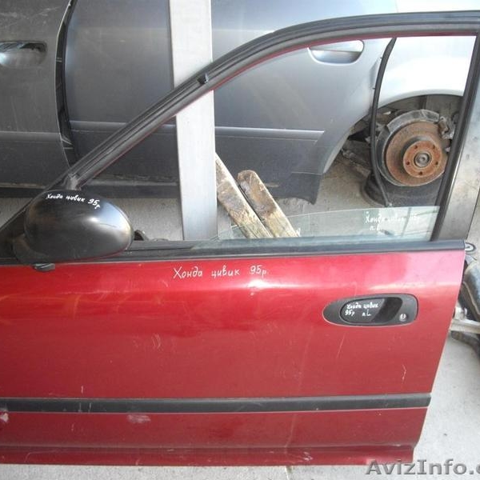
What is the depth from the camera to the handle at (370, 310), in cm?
145.5
